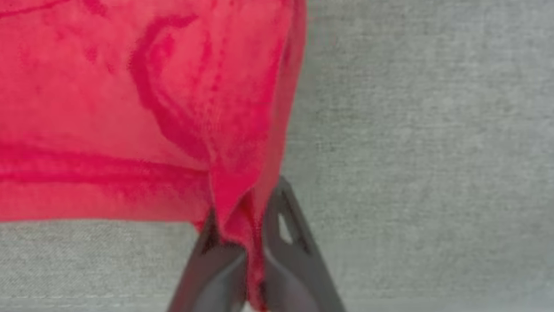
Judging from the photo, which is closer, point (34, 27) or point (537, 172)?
point (34, 27)

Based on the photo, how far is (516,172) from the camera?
0.467 feet

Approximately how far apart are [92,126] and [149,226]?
3.7 cm

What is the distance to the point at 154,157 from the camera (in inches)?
5.17

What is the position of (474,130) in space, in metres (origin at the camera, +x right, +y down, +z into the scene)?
(0.060, -0.008, 0.138)

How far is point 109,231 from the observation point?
0.459 feet

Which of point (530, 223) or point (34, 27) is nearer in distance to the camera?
point (34, 27)

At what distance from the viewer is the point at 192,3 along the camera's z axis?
0.383 ft

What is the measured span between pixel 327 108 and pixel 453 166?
4.5 centimetres

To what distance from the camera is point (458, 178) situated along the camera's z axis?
0.142 meters

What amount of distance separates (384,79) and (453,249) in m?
0.063

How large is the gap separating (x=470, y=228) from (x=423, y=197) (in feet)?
0.066

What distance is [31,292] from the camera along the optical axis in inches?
5.79

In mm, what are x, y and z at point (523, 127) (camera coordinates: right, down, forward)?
(76, -9, 139)

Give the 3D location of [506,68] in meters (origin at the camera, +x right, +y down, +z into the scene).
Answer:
(0.068, -0.026, 0.134)

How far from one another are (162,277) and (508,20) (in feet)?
0.442

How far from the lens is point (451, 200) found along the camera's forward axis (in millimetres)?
144

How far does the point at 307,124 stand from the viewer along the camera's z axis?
13.3 cm

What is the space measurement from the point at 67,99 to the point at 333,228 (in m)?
0.091

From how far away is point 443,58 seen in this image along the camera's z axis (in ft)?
0.432
